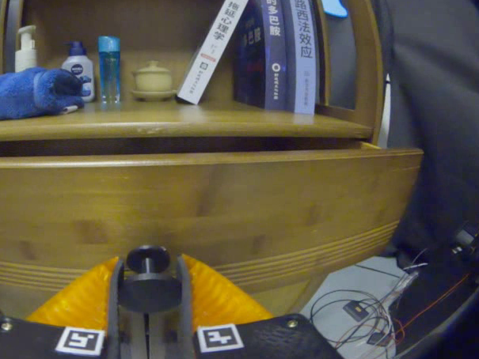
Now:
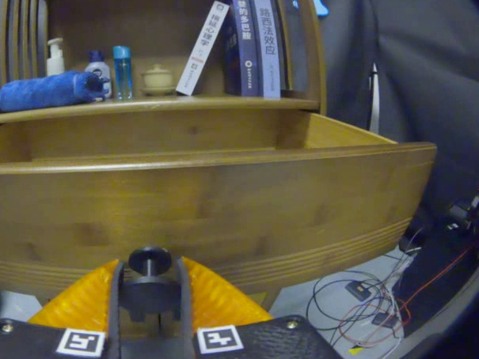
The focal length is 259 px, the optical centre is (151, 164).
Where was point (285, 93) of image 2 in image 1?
[320, 109]
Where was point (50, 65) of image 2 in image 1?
[19, 59]
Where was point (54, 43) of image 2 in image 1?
[25, 31]
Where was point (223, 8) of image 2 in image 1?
out of view
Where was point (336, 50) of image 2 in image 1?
[354, 56]
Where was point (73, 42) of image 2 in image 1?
[51, 33]
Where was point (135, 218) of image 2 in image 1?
moved
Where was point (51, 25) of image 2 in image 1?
[26, 13]
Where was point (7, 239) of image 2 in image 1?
moved
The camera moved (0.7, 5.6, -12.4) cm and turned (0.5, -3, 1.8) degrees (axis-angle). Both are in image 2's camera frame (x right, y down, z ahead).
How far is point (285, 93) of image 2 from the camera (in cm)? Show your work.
In image 1: (320, 109)
Lens distortion: too large to triangulate
Depth ≈ 42.2 cm
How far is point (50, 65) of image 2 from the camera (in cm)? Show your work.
In image 1: (19, 59)
Lens distortion: too large to triangulate
Depth ≈ 53.9 cm
